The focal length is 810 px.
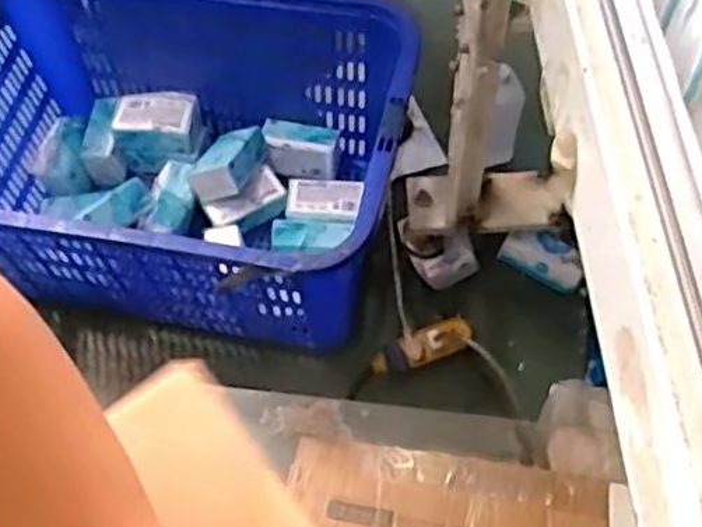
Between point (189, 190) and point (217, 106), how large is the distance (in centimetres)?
18.9

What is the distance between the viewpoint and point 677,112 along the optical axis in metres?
0.385

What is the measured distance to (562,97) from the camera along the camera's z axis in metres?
0.508

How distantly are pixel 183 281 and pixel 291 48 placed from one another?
428 mm

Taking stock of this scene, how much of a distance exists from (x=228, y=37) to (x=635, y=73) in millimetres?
998

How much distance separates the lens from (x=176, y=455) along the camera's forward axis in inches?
16.78

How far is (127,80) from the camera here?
1.429 meters

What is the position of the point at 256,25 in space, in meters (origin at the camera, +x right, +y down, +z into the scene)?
(-0.152, -0.379, 1.279)

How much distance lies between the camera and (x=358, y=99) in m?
1.337

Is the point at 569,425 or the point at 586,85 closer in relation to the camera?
the point at 586,85

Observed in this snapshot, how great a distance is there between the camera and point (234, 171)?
4.471 ft

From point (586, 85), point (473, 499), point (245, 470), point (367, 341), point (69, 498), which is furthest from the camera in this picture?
point (367, 341)

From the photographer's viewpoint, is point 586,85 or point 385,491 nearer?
point 586,85

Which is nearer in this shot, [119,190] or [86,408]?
[86,408]

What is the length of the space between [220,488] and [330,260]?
0.587m

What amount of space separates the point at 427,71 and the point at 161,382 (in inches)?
43.92

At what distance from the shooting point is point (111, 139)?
1427 millimetres

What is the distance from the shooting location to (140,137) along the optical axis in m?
1.413

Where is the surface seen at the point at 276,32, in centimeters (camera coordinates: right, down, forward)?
(-12.1, -36.8, 128.0)

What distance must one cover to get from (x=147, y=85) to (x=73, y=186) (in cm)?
22.2

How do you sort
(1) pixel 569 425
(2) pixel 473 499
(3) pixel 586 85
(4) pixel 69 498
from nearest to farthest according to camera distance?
(4) pixel 69 498
(3) pixel 586 85
(2) pixel 473 499
(1) pixel 569 425

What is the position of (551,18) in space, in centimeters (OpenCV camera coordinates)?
(13.0, -16.0, 52.7)

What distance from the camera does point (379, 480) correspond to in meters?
0.722
